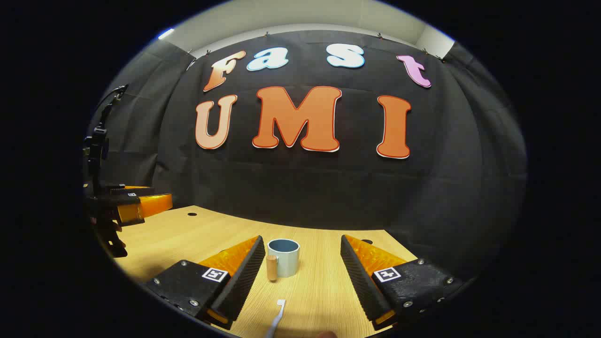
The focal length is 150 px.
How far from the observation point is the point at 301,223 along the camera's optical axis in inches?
25.43

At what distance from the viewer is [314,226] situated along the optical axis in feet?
2.099

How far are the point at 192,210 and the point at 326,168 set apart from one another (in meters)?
0.749

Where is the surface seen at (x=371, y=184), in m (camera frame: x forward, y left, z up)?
(0.557, -0.277, -0.049)

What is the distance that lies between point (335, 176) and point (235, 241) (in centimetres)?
45.6

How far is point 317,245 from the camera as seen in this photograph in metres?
0.463

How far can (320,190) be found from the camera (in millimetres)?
598

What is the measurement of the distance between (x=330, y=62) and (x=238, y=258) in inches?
28.71

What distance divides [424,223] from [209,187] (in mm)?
1125

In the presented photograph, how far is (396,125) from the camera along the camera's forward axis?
479mm

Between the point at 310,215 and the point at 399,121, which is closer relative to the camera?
the point at 399,121

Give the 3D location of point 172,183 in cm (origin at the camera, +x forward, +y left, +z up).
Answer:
(57.8, 68.6, -6.0)

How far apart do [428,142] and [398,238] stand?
529 mm

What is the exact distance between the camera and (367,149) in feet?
1.730

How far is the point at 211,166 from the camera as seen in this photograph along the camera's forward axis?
2.155 feet

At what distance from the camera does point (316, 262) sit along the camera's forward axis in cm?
35.5

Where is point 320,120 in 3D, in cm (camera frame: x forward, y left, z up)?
(52.7, -7.0, 22.1)

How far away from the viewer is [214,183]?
67.5 cm

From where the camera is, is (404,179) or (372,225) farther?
(372,225)

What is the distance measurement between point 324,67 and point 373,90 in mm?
227
